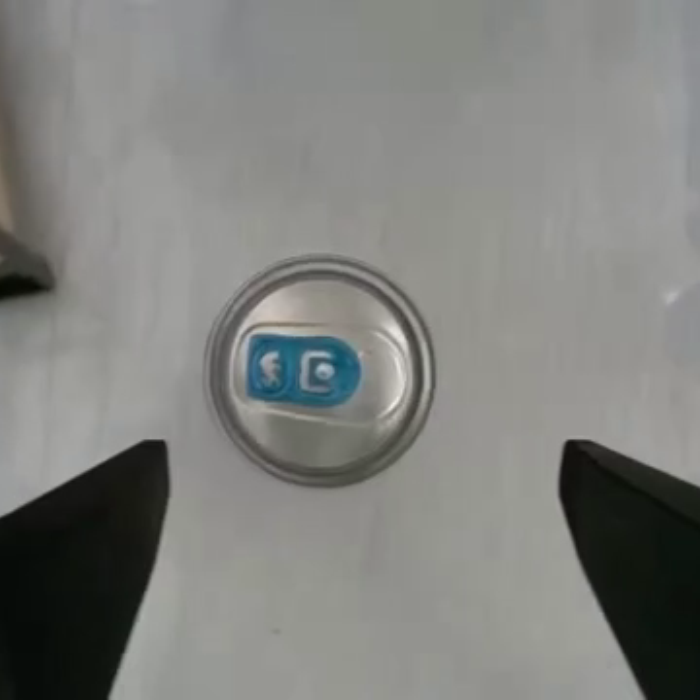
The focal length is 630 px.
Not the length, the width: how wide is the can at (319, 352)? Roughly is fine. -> 10 centimeters
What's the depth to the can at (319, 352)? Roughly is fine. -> 27 centimeters
